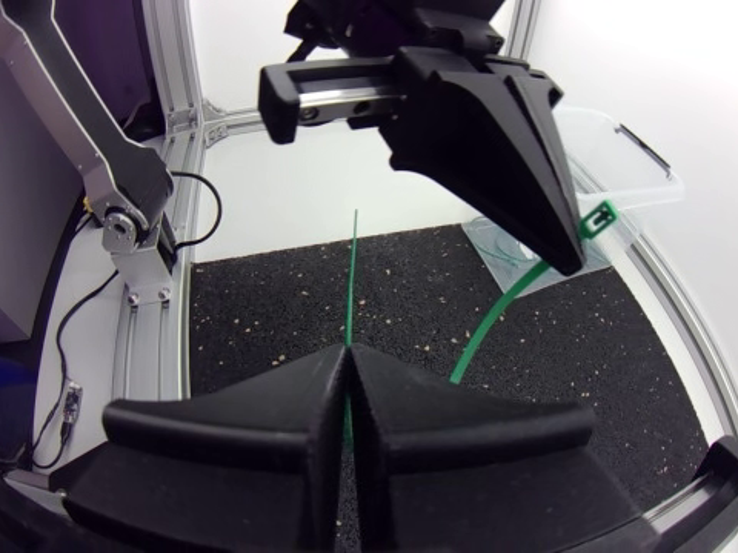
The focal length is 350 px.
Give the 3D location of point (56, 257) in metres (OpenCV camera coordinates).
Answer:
(-1.374, -0.064, 1.080)

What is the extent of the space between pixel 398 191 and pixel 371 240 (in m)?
0.13

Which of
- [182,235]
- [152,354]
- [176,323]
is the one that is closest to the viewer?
[152,354]

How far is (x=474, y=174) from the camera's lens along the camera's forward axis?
0.419 feet

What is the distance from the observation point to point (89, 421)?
25.9 centimetres

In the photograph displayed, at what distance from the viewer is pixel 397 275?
40.8 centimetres

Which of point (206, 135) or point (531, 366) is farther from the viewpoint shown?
point (206, 135)

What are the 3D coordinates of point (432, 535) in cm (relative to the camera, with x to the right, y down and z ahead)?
(0.7, 2.8, 3.0)

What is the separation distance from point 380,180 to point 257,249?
230 millimetres

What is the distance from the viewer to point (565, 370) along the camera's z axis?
0.34 m

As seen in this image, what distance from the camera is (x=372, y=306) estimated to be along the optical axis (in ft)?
1.25

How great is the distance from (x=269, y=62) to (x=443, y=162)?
2.001 ft

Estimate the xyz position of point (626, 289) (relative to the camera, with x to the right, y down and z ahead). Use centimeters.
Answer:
(39.0, 2.5, 42.4)

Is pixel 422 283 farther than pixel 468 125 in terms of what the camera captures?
Yes

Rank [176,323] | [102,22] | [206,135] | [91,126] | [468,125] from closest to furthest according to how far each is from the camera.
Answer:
[468,125], [91,126], [176,323], [206,135], [102,22]

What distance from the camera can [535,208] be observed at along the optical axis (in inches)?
4.43

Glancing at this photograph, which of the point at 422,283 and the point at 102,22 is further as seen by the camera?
the point at 102,22

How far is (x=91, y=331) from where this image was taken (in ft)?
1.07

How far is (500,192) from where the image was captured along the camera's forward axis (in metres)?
0.12

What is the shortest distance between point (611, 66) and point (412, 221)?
0.50 m

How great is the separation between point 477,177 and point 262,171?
47.8cm

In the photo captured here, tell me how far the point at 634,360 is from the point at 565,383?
0.428 feet

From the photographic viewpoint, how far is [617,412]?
30.7 cm
